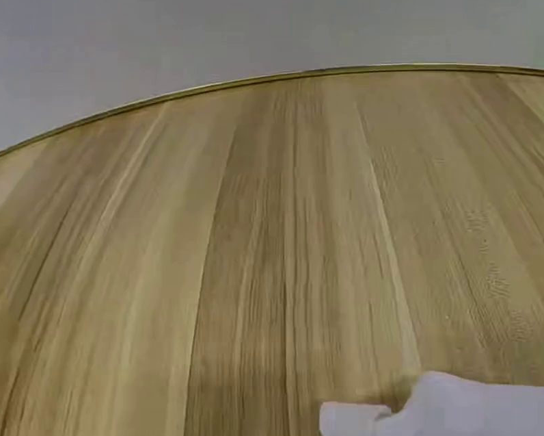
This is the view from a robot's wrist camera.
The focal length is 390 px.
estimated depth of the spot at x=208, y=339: 16 cm
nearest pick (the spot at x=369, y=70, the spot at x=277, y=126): the spot at x=277, y=126
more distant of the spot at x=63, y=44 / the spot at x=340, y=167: the spot at x=63, y=44
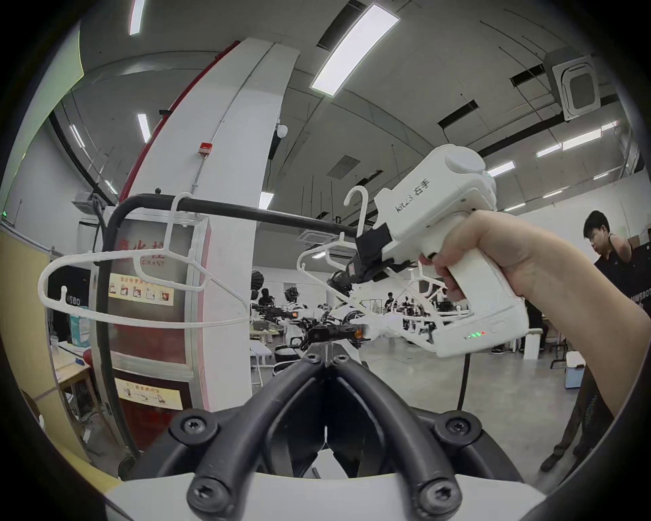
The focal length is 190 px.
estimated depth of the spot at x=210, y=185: 112 cm
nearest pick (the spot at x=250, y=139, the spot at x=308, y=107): the spot at x=250, y=139
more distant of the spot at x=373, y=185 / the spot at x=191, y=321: the spot at x=373, y=185
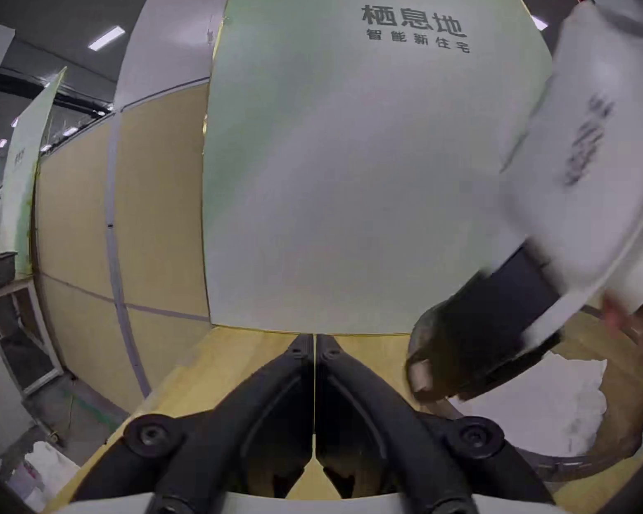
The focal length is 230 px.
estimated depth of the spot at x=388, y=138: 46 cm
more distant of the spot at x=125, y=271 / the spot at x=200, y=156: the spot at x=125, y=271
